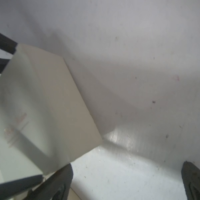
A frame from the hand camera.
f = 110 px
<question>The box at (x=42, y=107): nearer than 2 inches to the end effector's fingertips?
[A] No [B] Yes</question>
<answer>A</answer>
